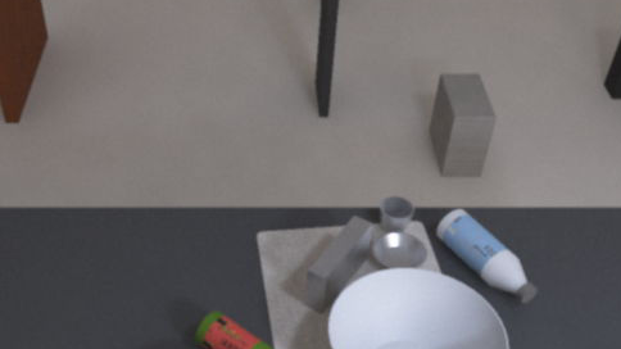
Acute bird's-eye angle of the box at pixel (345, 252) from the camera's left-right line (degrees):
59
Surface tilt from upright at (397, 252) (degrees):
88
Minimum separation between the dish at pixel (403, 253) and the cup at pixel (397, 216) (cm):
0.7
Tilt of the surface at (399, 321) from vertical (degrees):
37
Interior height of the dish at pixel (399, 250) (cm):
1.7
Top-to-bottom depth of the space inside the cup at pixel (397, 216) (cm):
4.1
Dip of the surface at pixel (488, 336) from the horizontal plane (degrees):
62
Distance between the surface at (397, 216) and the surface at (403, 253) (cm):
8.5
